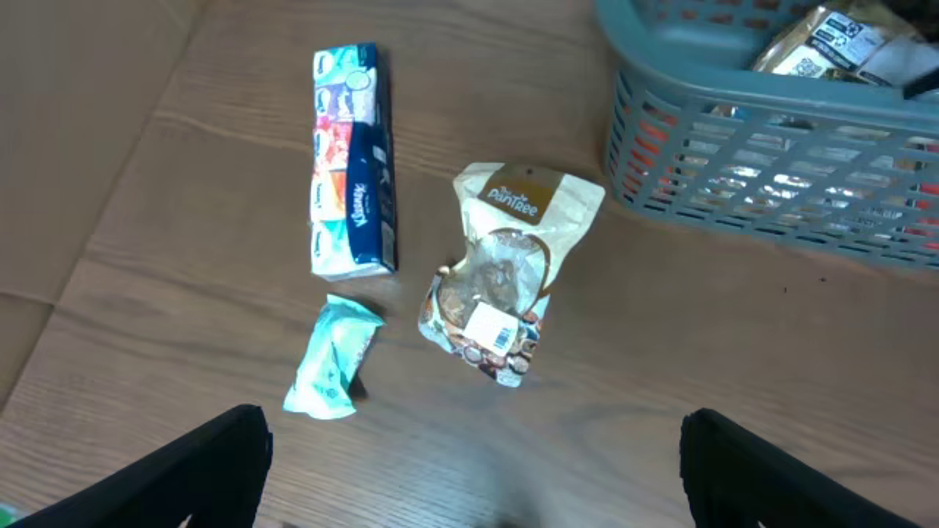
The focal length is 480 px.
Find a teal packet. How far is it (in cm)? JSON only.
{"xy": [346, 323], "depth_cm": 46.0}
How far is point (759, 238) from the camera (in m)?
0.489
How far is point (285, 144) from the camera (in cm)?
57.6
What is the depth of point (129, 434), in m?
0.499
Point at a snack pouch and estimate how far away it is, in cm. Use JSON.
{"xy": [530, 206], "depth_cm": 47.1}
